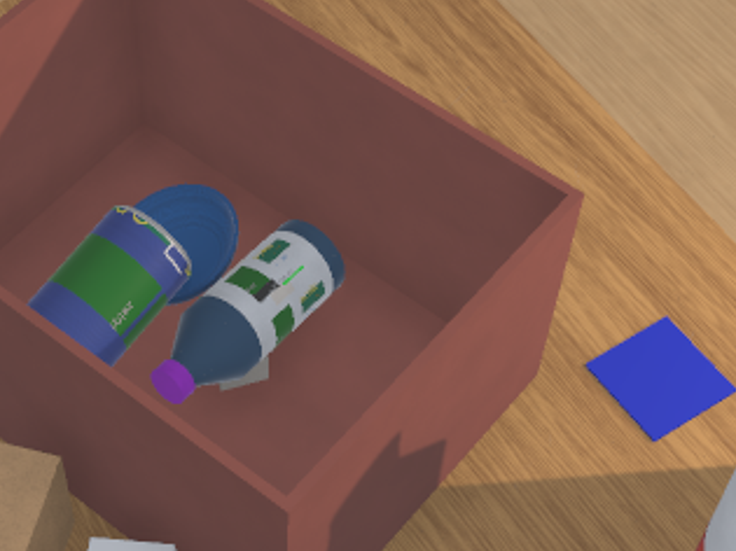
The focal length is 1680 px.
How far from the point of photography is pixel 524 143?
140.6 cm

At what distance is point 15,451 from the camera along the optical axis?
1.102 meters

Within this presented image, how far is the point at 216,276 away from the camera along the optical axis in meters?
1.202

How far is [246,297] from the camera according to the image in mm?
1186

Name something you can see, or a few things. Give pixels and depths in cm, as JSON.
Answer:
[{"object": "can", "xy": [113, 283], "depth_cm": 113.9}, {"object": "bottle", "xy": [251, 309], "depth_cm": 118.3}]

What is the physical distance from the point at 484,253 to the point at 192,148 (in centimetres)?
29.7

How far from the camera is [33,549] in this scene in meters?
1.081

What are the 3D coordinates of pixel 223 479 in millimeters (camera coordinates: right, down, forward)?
(-85, 121, 983)

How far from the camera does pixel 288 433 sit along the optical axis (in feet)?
4.039

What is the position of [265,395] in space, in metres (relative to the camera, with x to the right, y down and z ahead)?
(-0.077, 0.090, 1.249)

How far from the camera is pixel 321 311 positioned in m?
1.295

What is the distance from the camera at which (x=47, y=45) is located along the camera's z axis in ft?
3.990
